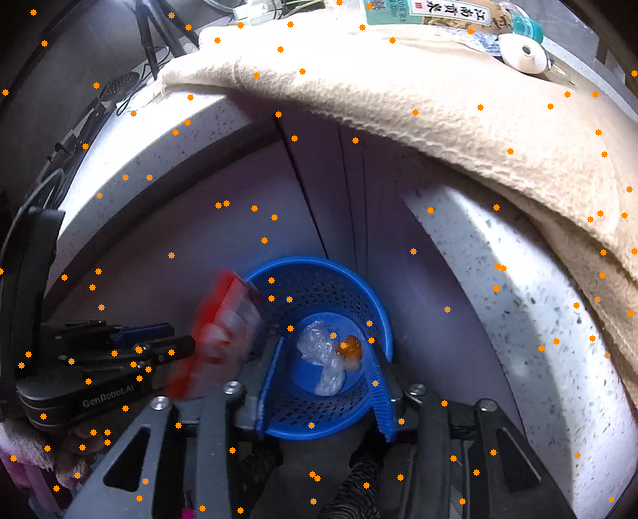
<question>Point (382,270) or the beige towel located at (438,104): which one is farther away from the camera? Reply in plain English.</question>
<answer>Point (382,270) sits farther back.</answer>
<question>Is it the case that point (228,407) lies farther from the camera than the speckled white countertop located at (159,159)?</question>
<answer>no</answer>
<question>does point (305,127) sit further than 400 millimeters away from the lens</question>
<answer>no</answer>
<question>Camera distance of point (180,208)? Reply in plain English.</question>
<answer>Roughly 203 millimeters from the viewpoint.</answer>
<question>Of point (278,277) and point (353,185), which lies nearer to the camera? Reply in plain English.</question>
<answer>I'd say point (353,185).</answer>
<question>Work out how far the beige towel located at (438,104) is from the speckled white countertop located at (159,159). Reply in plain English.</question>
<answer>My estimate is 175 millimeters.</answer>
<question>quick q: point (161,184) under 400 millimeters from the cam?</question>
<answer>yes</answer>
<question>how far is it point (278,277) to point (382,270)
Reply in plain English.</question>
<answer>Just about 159 millimeters.</answer>
